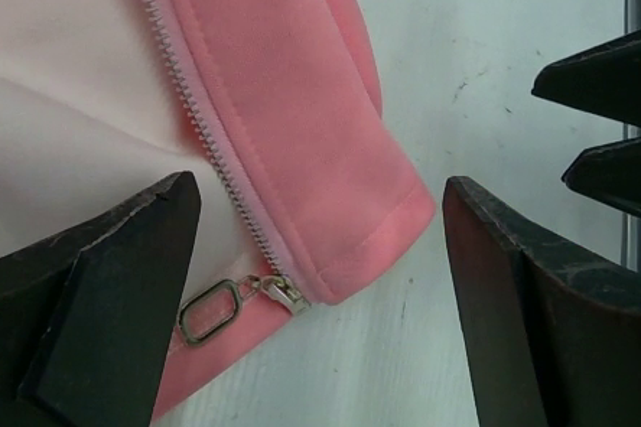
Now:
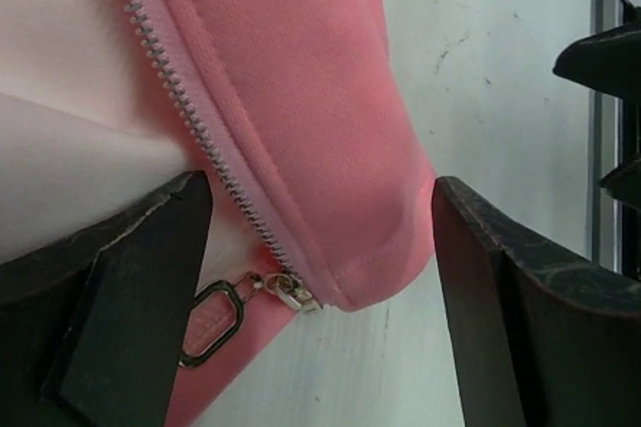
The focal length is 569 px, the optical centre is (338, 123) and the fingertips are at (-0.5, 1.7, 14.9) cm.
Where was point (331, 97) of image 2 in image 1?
[310, 117]
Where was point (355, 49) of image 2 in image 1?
[331, 80]
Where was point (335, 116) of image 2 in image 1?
[314, 132]
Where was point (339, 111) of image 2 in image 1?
[317, 129]
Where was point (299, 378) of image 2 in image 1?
[317, 351]
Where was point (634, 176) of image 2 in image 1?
[586, 169]
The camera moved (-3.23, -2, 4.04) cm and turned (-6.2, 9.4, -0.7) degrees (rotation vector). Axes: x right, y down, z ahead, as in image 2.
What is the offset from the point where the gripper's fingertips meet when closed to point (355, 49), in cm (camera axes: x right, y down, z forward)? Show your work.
Match in image 1: (331, 80)
Lens distortion: small
Without the rotation = (331, 80) rotated by (6.2, -9.4, 0.7) degrees = (237, 15)
Parallax in x = 237 − 355 = -118 px
Pixels from centre = 237 − 338 = -101 px
Depth = (focal length × move right − pixels from centre × move ahead) / parallax = (569 × (-3.23) − (-101) × 4.04) / (-118) = (-1837.87 − (-408.04)) / (-118) = -1429.83 / (-118) = 12.1 cm
Right of the camera = (x − centre x) × depth / focal length = (355 − 338) × 12.1 / 569 = 0.4 cm
Down from the camera = (y − centre y) × depth / focal length = (49 − 123) × 12.1 / 569 = -1.6 cm
Offset = (right, down, depth) − fingertips = (0.4, -1.6, 12.1) − (-0.5, 1.7, 14.9) = (0.9, -3.3, -2.8) cm
Would closing now pinch that exact spot? no
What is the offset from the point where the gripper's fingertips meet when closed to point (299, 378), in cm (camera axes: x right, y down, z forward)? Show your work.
Match in image 1: (317, 351)
Lens distortion: small
Without the rotation = (317, 351) rotated by (6.2, -9.4, 0.7) degrees = (222, 285)
Parallax in y = 285 − 378 = -93 px
Pixels from centre = 285 − 123 = 162 px
Depth = (focal length × move down − pixels from centre × move ahead) / parallax = (569 × (-2) − 162 × 4.04) / (-93) = (-1138 − 654.48) / (-93) = -1792.48 / (-93) = 19.3 cm
Right of the camera = (x − centre x) × depth / focal length = (299 − 338) × 19.3 / 569 = -1.3 cm
Down from the camera = (y − centre y) × depth / focal length = (378 − 123) × 19.3 / 569 = 8.6 cm
Offset = (right, down, depth) − fingertips = (-1.3, 8.6, 19.3) − (-0.5, 1.7, 14.9) = (-0.8, 6.9, 4.4) cm
Would closing now pinch that exact spot? no
